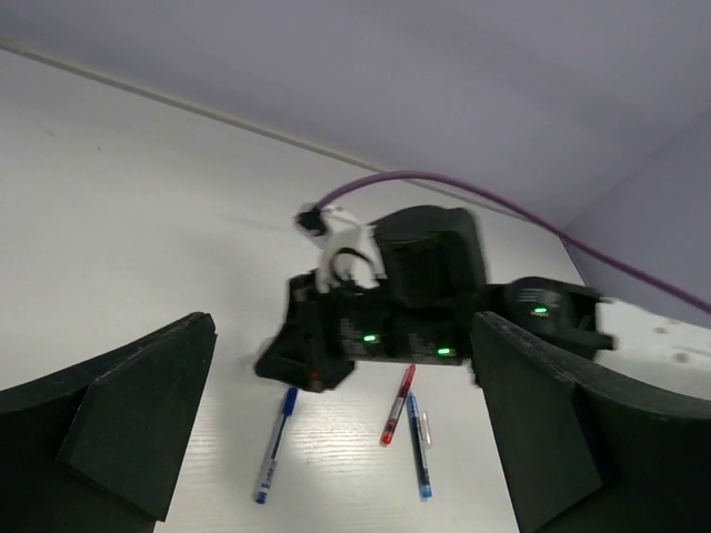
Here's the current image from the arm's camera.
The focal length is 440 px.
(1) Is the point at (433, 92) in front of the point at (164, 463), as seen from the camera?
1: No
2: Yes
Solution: 1
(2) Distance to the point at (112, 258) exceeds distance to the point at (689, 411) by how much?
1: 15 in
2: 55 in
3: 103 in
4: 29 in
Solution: 1
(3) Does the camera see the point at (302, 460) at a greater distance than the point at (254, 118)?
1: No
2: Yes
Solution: 1
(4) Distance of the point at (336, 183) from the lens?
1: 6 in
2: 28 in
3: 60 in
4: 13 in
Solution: 2
